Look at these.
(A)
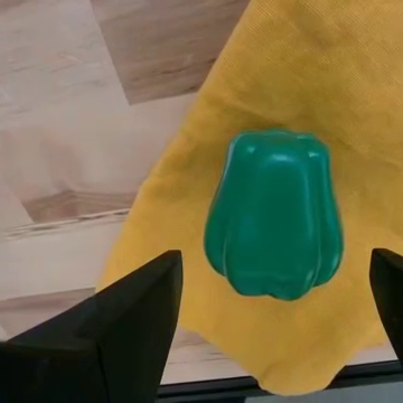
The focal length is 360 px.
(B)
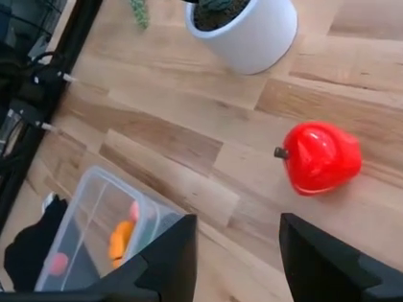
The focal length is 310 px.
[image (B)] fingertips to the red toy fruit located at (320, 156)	14.1 cm
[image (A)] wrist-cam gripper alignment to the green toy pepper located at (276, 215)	left by 0.1 cm, up by 1.4 cm
